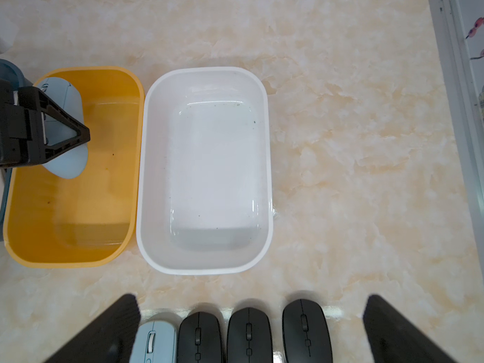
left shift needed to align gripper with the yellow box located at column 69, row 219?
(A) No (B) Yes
B

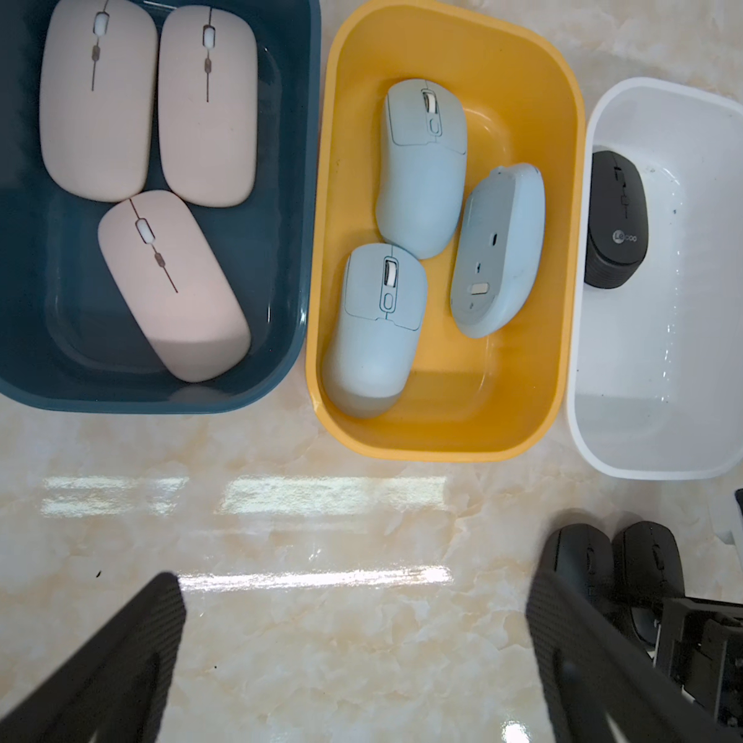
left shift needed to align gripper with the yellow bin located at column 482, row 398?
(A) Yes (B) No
B

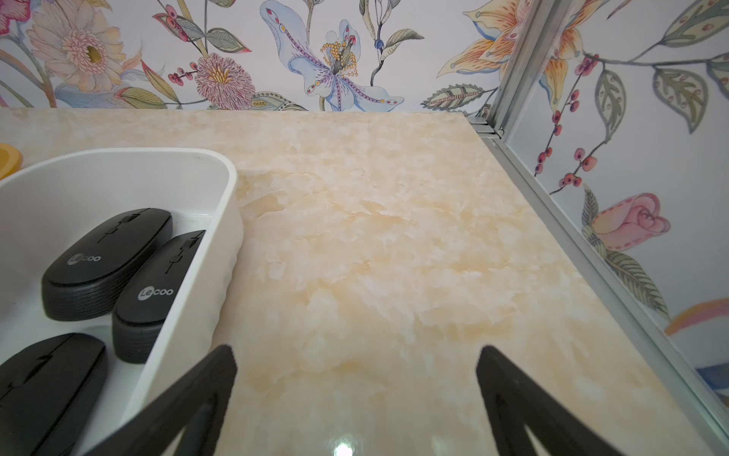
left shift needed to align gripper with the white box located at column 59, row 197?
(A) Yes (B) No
A

